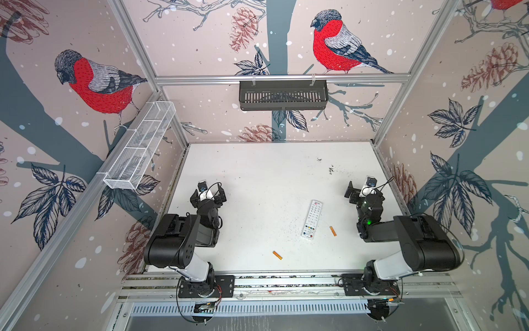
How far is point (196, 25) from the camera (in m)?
0.82
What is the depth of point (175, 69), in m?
0.94
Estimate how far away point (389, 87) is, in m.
1.01
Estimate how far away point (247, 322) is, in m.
0.68
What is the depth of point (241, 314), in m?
0.70
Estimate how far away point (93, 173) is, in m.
0.65
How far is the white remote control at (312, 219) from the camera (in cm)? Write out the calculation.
Actual span ≈ 17.7 cm
Endpoints: (307, 238), (316, 200)
Span in pixels = sqrt((316 - 307)^2 + (238 - 200)^2) = 39 px
Focal length ≈ 200 px
Distance from the camera = focal length * actual span / span in pixels = 200 * 17.7 / 39 = 90.8 cm
